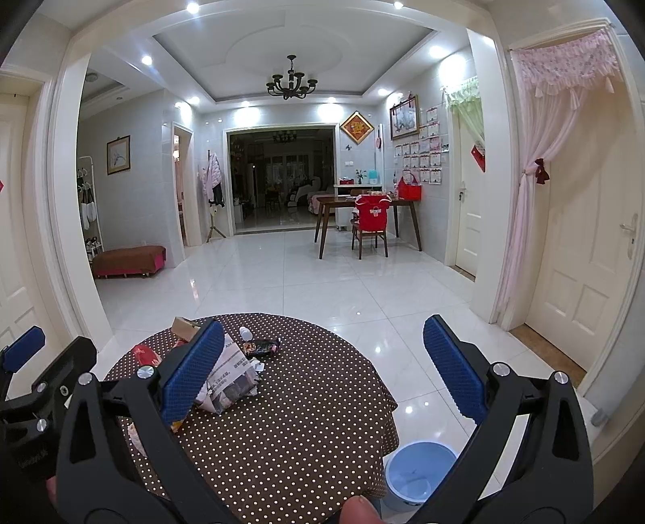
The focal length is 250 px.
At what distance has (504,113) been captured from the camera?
115.4 cm

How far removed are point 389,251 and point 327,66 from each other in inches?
114.04

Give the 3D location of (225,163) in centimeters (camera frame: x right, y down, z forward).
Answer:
(-187.5, -168.6, 436.1)

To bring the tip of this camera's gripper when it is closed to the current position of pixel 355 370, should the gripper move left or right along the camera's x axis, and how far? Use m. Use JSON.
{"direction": "right", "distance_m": 0.059}

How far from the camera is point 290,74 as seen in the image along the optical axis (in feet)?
8.37

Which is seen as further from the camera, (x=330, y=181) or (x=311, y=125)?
(x=330, y=181)

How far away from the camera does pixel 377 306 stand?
2.04 m

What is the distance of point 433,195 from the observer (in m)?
3.02

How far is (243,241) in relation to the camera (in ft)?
14.08

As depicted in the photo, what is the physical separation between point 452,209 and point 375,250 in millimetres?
1279

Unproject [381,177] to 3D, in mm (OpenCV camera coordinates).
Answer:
(1160, -1416, 4654)

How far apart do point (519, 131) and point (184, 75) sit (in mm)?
3684

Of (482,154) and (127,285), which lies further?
(127,285)

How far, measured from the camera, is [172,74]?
6.991ft

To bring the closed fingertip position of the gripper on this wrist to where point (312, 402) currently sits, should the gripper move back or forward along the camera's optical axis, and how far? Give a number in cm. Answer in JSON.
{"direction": "forward", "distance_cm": 21.7}

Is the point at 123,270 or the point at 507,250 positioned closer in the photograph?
the point at 507,250

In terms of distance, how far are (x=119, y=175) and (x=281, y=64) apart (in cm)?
280.3

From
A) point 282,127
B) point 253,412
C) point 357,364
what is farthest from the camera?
point 282,127

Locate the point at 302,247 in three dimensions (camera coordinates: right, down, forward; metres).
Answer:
(-0.303, -0.044, 3.810)

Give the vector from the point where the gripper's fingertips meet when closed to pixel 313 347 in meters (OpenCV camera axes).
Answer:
(-0.021, 0.166, 0.363)

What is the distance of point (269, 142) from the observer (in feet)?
16.79

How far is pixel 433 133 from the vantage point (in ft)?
9.07

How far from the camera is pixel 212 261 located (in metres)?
3.29

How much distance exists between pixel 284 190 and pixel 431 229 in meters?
3.63

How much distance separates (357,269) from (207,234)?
3.10m

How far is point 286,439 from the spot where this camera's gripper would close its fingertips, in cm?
27.7

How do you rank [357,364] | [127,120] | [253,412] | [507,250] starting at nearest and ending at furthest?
[253,412]
[357,364]
[507,250]
[127,120]
